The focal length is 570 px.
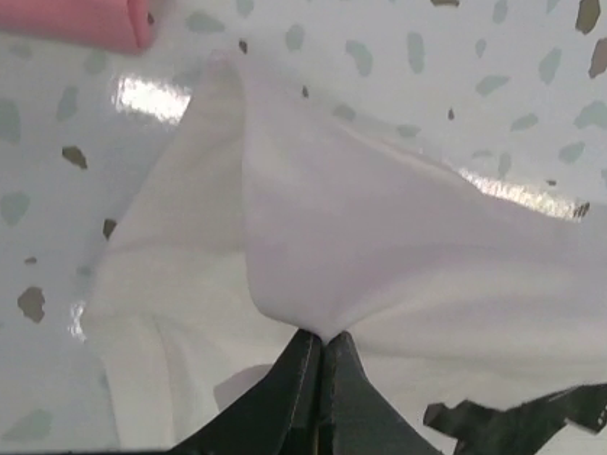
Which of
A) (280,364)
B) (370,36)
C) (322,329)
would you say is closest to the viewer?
(280,364)

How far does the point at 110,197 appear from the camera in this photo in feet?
0.884

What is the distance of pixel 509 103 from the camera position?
27.6 cm

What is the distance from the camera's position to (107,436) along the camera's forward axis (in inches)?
11.19

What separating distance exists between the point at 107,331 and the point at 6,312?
4.6cm

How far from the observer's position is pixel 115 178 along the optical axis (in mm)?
269

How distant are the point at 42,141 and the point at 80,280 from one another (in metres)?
0.065

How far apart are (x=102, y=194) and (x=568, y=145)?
231 millimetres

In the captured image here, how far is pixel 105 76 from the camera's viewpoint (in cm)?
26.3

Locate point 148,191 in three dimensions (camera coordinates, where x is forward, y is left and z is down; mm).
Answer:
(267, 71, -16)

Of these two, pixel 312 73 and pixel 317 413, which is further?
pixel 312 73

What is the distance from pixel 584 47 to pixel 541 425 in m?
0.202

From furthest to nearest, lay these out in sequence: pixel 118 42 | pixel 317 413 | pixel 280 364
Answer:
pixel 118 42 > pixel 280 364 > pixel 317 413

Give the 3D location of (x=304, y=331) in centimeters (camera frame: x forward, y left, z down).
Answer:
(13.6, -0.1, 2.5)

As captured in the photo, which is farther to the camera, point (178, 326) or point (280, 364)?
point (178, 326)

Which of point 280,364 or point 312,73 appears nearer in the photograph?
point 280,364

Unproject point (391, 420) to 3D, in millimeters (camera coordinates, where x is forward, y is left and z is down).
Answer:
(84, -13, 29)

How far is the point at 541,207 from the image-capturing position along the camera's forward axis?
0.931 ft

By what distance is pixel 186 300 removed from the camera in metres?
0.276

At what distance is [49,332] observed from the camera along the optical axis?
27.6cm

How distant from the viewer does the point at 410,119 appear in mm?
274

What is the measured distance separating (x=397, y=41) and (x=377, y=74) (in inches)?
0.73

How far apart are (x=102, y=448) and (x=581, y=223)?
0.889ft
